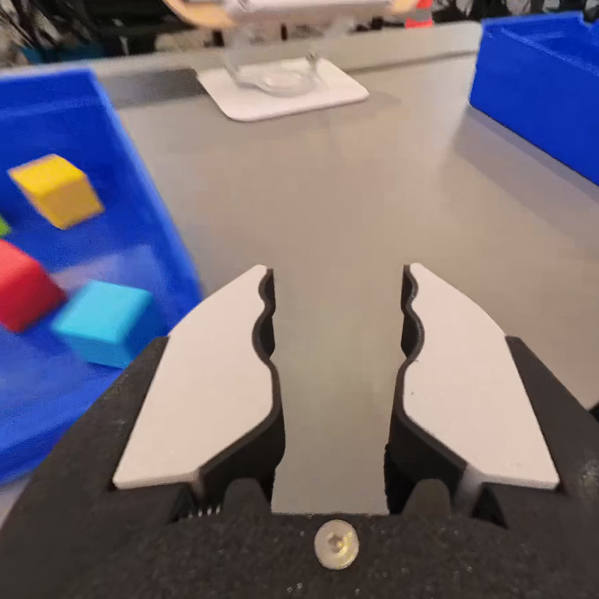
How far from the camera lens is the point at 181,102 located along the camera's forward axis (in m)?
0.523

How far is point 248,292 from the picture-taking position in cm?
11.1

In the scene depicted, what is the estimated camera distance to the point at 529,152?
44.1 cm

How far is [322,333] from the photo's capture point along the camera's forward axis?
0.917ft

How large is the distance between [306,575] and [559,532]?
0.038 metres

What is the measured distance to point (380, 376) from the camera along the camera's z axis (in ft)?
0.837

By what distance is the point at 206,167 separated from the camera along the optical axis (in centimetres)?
42.1

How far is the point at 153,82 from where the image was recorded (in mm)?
562

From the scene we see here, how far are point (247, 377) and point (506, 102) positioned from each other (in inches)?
22.38

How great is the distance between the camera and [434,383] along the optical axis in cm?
7.6

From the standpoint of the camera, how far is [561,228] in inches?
13.75

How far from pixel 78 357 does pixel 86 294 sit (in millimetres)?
52

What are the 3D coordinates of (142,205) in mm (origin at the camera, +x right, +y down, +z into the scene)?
(-123, -76, 306)

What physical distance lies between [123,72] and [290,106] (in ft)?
0.907

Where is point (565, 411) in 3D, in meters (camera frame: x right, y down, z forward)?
(0.054, 0.022, 0.066)

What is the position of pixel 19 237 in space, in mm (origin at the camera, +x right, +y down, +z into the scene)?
(-242, -55, 349)

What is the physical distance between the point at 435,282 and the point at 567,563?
75 millimetres
